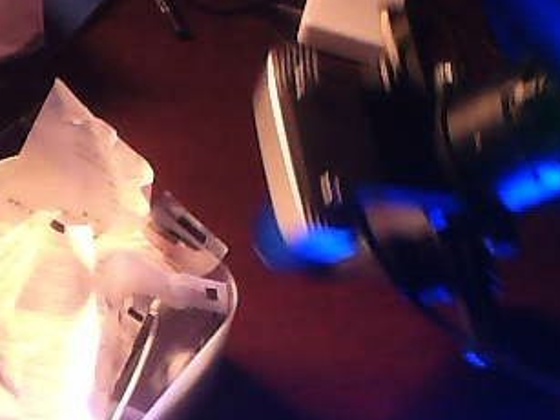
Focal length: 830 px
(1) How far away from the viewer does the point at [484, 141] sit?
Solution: 32.5 cm.
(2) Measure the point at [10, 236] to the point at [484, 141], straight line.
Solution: 24.0 cm.
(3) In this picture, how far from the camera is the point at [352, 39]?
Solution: 64.2 cm.
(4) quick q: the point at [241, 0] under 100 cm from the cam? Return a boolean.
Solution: True
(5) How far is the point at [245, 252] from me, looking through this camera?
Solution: 52.8 cm.
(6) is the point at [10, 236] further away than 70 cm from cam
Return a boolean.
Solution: False
